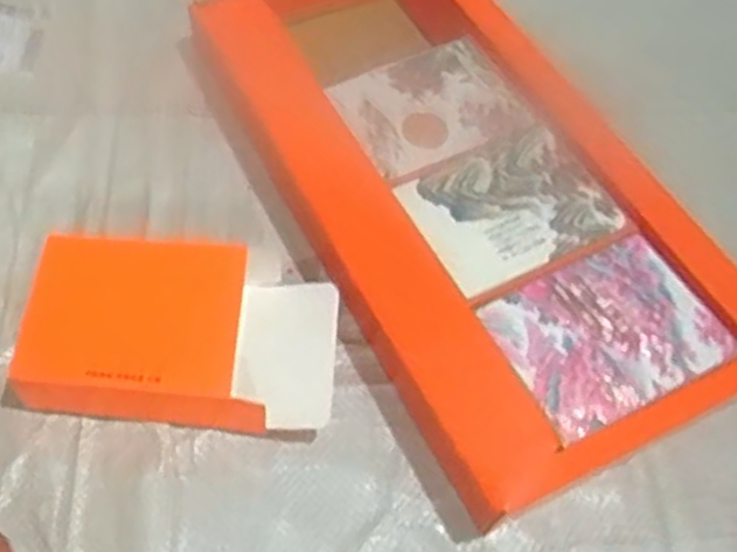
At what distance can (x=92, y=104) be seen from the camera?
645 millimetres

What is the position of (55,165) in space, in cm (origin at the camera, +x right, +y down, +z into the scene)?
(-23.3, -8.2, 60.4)

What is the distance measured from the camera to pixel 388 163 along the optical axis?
1.902ft

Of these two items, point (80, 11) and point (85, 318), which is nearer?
point (85, 318)

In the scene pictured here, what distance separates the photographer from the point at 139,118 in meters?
0.640

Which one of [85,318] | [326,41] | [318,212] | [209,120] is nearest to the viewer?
[85,318]

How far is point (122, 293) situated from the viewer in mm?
501

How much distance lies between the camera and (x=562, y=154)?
598 millimetres

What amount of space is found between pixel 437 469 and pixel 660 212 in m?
0.221

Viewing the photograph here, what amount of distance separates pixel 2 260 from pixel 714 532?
0.474m

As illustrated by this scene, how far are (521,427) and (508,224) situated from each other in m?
0.137

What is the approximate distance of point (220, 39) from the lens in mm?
637

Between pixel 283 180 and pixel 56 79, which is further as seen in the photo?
pixel 56 79

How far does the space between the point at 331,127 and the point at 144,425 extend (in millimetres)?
234

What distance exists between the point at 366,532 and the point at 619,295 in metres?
0.209

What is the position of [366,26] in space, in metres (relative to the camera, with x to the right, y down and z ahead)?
(-0.002, -0.249, 0.832)

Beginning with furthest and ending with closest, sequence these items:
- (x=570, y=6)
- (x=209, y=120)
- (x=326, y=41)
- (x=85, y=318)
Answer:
1. (x=326, y=41)
2. (x=570, y=6)
3. (x=209, y=120)
4. (x=85, y=318)

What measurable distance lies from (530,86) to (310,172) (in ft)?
0.609

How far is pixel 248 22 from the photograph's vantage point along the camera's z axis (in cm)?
63.4

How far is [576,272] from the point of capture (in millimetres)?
549

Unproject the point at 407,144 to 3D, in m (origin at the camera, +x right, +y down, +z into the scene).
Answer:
(0.026, -0.092, 0.591)

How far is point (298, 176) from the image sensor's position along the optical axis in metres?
0.569

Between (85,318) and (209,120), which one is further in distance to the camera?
(209,120)
